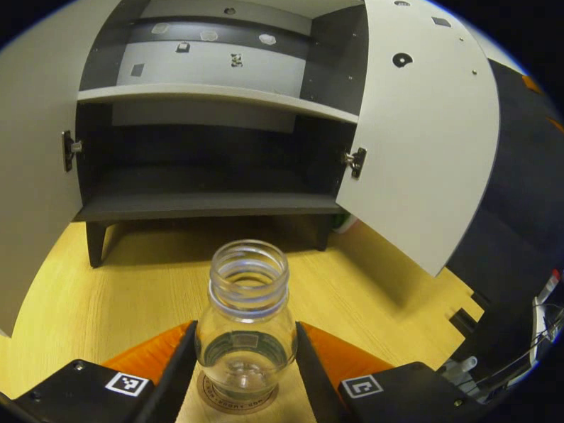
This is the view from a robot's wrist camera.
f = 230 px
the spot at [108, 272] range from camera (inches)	11.1
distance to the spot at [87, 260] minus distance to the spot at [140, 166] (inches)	-5.4
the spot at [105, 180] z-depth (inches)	12.8
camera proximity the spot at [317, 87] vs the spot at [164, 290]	spot at [164, 290]
